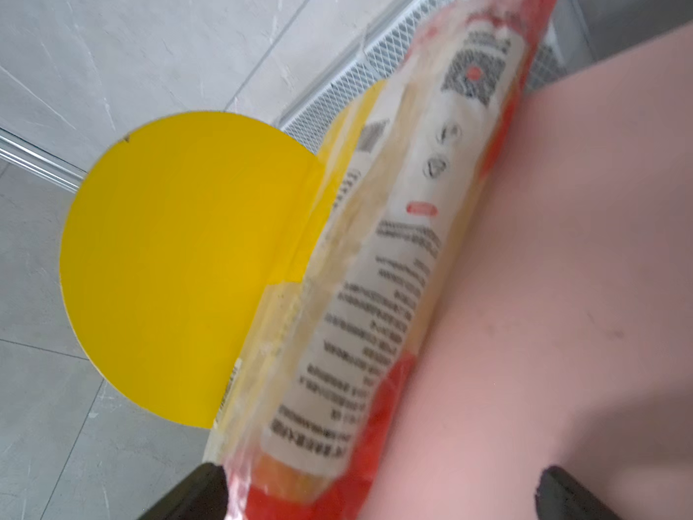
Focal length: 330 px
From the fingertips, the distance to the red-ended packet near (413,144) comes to 0.12 m.
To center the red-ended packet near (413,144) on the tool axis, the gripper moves 0.01 m right and 0.08 m up.
